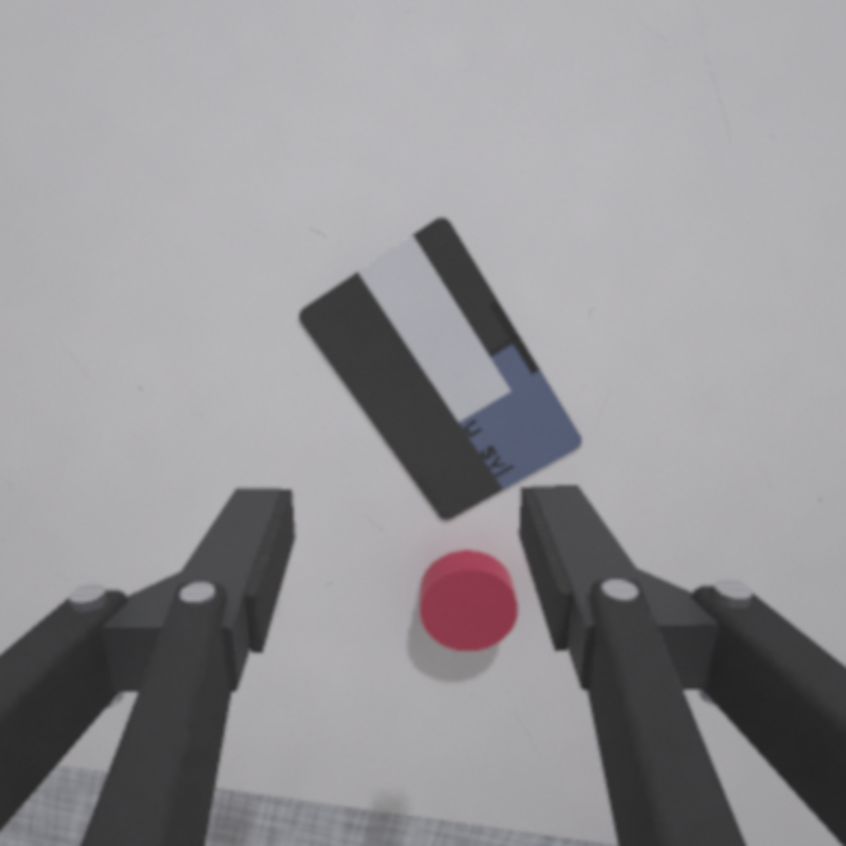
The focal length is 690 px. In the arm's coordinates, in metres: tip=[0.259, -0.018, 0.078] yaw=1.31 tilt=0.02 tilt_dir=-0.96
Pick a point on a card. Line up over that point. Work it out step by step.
Card: at (442, 371)
Going straight down, the gripper lands at: (407, 373)
Offset right in the image ≈ 0.011 m
Offset up in the image ≈ 0.001 m
Image right, in the arm's axes = (cos(yaw), sin(yaw)) = (cos(1.31), sin(1.31)) = (0.258, 0.966)
Image up, in the arm's axes = (-sin(yaw), cos(yaw)) = (-0.966, 0.258)
Move = offset right × image right + offset up × image up = 0.011 × (0.258, 0.966) + 0.001 × (-0.966, 0.258) = (0.002, 0.011) m
Goal = tip + move = (0.259, -0.018) + (0.002, 0.011) = (0.261, -0.007) m
Distance to move = √(0.002² + 0.011²) = 0.011 m
Already lined up (within 0.02 m)? 0.011 < 0.02, so yes
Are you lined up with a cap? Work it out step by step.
Cap: at (468, 600)
Going straight down, the gripper lands at: (407, 373)
Offset right in the image ≈ 0.019 m
Offset up in the image ≈ -0.077 m
Image right, in the arm's axes = (cos(yaw), sin(yaw)) = (cos(1.31), sin(1.31)) = (0.258, 0.966)
Image up, in the arm's axes = (-sin(yaw), cos(yaw)) = (-0.966, 0.258)
Move = offset right × image right + offset up × image up = 0.019 × (0.258, 0.966) + (-0.077) × (-0.966, 0.258) = (0.079, -0.002) m
Goal = tip + move = (0.259, -0.018) + (0.079, -0.002) = (0.338, -0.020) m
Distance to move = √(0.079² + (-0.002)²) = 0.079 m
Lined up (within 0.02 m)? 0.079 ≥ 0.02, so no
